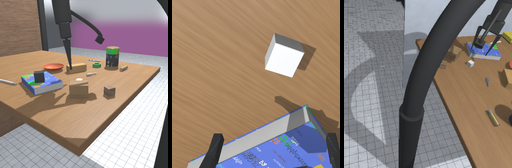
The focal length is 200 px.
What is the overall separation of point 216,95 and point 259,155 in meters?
0.080

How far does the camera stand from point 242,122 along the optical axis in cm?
22.7

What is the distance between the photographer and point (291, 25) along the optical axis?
0.540 feet

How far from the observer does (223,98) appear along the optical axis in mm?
209

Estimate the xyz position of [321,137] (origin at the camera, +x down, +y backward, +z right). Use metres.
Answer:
(0.056, -0.201, 0.068)

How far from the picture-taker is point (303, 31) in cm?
16.7

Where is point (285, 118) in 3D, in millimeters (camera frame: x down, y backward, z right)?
(38, -217, 32)

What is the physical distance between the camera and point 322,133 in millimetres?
226

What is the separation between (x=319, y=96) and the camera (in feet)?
0.671

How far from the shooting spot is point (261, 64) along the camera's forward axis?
18.6 cm

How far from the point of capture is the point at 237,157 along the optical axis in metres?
0.221

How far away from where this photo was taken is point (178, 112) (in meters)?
0.221

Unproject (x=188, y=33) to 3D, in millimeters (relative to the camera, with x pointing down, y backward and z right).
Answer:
(-41, -173, -55)

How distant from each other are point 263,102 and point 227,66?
0.053 meters
